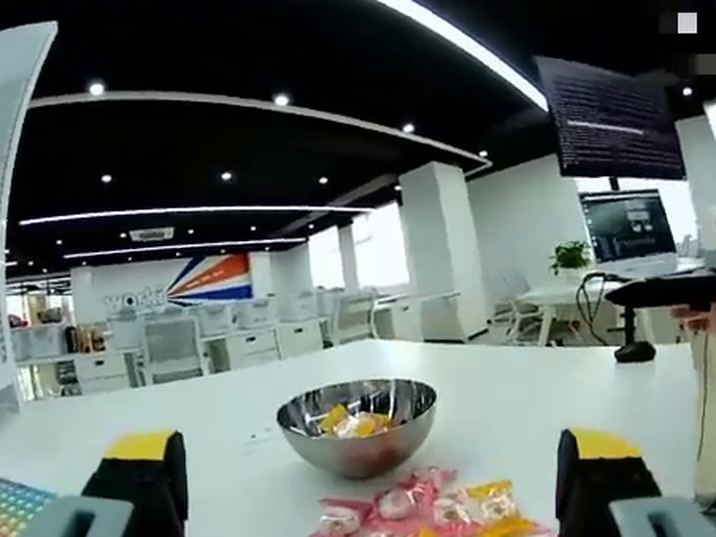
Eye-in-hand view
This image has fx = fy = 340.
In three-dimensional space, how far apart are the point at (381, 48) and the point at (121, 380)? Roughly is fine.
~323 centimeters

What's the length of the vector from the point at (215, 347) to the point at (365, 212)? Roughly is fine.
~422 centimeters

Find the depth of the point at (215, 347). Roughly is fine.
~233 centimeters

